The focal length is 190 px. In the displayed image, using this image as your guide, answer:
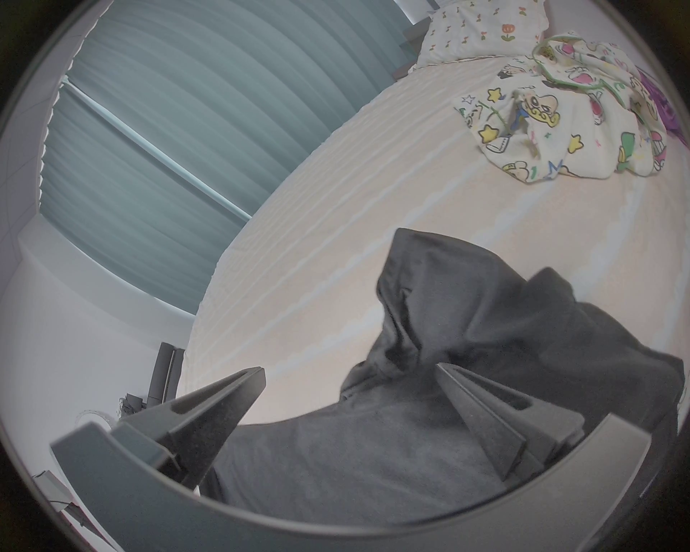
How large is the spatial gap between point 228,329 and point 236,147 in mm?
1180

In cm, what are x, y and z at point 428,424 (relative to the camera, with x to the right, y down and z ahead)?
(5.1, 9.1, 9.0)

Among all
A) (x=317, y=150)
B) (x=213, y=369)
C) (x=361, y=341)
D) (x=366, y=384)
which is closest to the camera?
(x=366, y=384)

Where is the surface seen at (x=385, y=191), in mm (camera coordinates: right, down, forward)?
(58, -120, 248)

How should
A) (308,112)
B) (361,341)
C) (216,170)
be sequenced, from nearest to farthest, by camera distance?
(361,341), (308,112), (216,170)

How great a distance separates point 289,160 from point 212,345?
1174 mm

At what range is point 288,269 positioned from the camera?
0.32 m

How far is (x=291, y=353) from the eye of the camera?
0.21 meters

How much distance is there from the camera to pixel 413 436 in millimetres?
91

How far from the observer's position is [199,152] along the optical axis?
2.910ft

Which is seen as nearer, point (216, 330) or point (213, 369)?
point (213, 369)

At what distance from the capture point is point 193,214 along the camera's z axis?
1146 millimetres

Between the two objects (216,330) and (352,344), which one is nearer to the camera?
(352,344)

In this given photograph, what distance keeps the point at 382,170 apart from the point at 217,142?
1.26 meters

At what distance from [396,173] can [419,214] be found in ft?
0.35

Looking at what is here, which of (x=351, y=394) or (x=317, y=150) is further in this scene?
(x=317, y=150)

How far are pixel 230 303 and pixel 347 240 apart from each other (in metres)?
0.42

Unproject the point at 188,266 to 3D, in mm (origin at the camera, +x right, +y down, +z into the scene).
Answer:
(-1473, -90, 1447)

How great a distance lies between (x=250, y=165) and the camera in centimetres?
105.6

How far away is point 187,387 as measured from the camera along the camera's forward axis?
46.6cm

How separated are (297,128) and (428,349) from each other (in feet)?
4.43

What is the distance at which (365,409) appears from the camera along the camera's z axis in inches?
4.69

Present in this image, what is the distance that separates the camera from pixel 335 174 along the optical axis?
41.9cm
